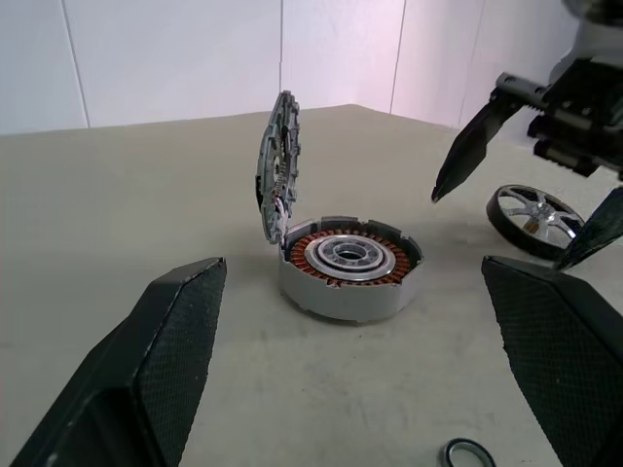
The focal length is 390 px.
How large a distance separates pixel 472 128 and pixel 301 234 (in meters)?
0.127

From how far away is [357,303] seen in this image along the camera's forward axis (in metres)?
0.207

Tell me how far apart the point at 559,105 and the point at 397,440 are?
194 millimetres

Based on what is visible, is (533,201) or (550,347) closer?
(550,347)

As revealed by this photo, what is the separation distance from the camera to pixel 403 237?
0.254 metres

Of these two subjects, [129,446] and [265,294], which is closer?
[129,446]

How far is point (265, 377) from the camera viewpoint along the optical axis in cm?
18.4

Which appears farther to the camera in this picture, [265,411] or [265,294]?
[265,294]

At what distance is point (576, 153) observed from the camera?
21.5 cm

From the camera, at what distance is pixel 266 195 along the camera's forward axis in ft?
0.576

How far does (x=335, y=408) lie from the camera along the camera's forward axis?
0.171 metres

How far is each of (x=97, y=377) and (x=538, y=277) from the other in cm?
8.4

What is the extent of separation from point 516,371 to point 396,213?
270mm

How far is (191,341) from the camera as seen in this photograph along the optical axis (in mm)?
77

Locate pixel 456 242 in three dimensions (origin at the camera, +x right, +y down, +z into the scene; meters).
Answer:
(0.115, 0.004, 0.312)

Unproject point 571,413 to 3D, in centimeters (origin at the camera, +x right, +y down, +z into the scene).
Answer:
(4.6, 3.2, 6.9)

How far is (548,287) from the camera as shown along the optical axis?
76 millimetres
